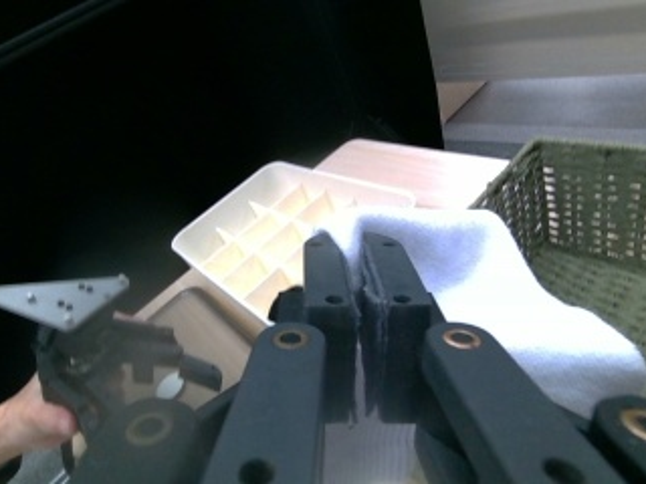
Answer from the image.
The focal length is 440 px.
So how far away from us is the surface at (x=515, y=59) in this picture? Maybe 60.8 inches.
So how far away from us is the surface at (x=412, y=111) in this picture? Maybe 60.4 inches.
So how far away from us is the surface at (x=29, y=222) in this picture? Maybe 46.5 inches.
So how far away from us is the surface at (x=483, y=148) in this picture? Maybe 70.5 inches.
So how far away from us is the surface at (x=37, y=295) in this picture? Maybe 12.3 inches.
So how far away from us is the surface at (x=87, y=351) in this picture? Maybe 13.4 inches.
